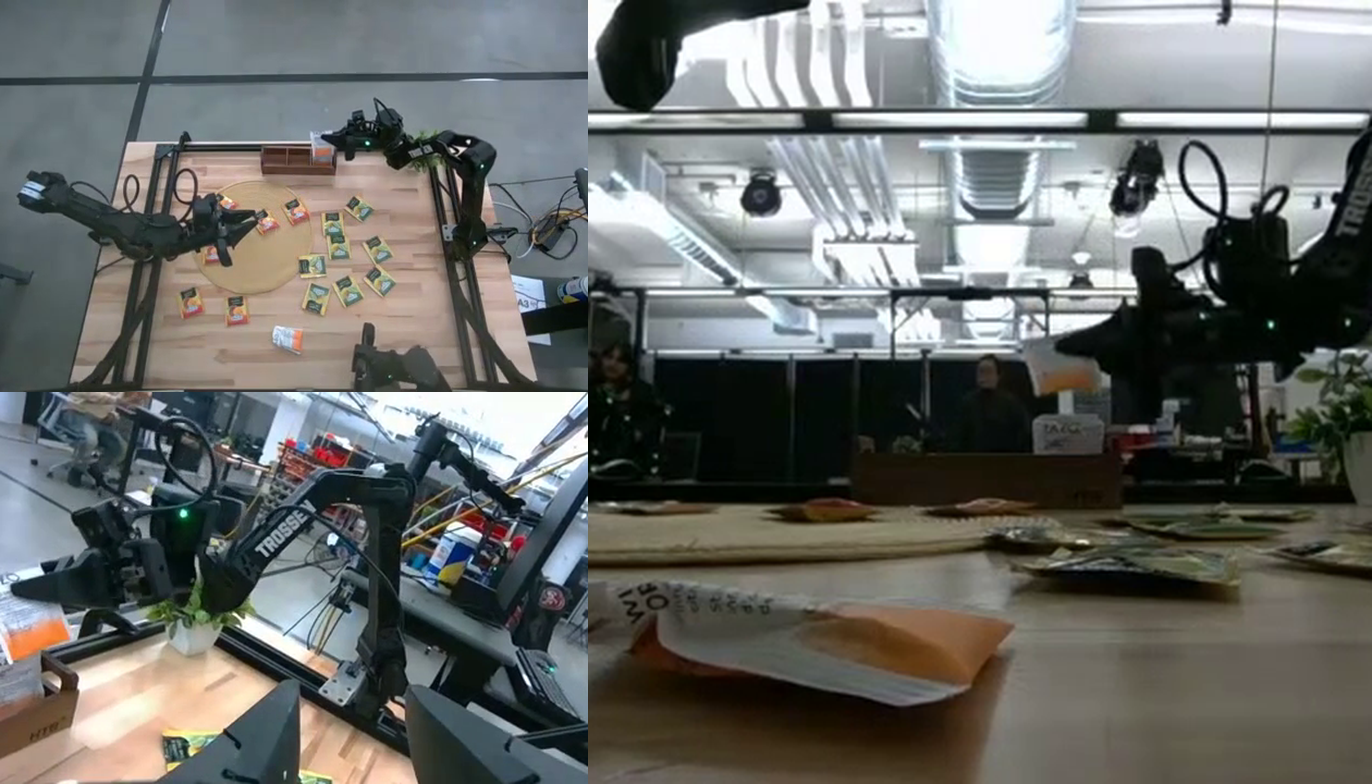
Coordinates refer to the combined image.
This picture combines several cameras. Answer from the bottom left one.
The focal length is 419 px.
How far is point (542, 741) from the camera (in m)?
0.632
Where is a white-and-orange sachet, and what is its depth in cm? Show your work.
Position in the image: (21, 618)
Opposite edges: (0, 574), (37, 651)
Size in the image = √((37 − 0)² + (651 − 574)²) = 85 px
True size ≈ 7.5 cm
Depth = focal length × true size ÷ size in the image = 419 × 7.5 ÷ 85 = 37.0 cm
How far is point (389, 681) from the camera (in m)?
0.661
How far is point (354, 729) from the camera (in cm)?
70.0
